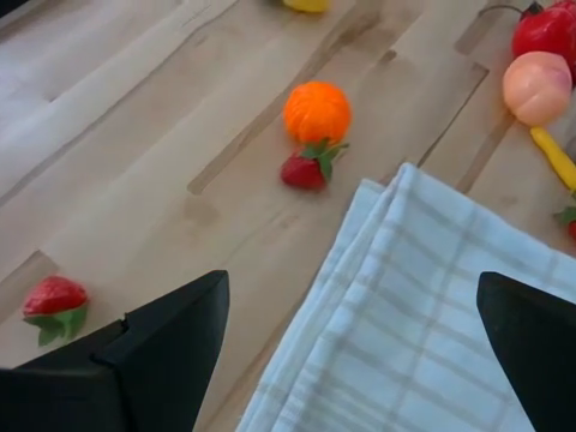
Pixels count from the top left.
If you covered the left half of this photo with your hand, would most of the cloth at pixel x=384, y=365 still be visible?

Yes

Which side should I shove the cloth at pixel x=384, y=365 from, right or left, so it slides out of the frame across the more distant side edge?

Right

